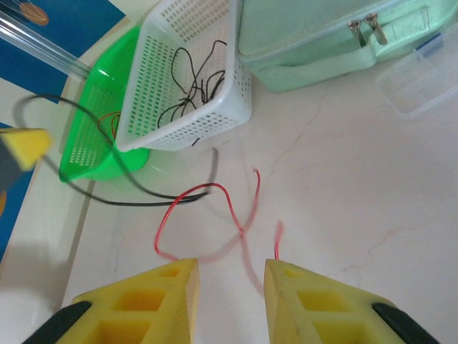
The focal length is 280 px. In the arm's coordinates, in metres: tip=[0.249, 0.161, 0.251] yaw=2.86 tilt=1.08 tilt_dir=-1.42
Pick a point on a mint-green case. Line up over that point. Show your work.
Mint-green case: at (298, 43)
Going straight down, the gripper lands at: (388, 297)
Gap right in the picture ≈ -0.017 m
Gap up in the picture ≈ 0.268 m
Picture right, in the arm's axes = (cos(yaw), sin(yaw)) = (cos(2.86), sin(2.86)) = (-0.961, 0.278)
Picture up, in the arm's axes = (-sin(yaw), cos(yaw)) = (-0.278, -0.961)
Move = gap right × picture right + gap up × picture up = -0.017 × (-0.961, 0.278) + 0.268 × (-0.278, -0.961) = (-0.058, -0.262) m
Goal = tip + move = (0.249, 0.161) + (-0.058, -0.262) = (0.191, -0.101) m
Length of the move = √((-0.058)² + (-0.262)²) = 0.268 m
Lined up before the move (within 0.02 m)? 0.268 ≥ 0.02, so no
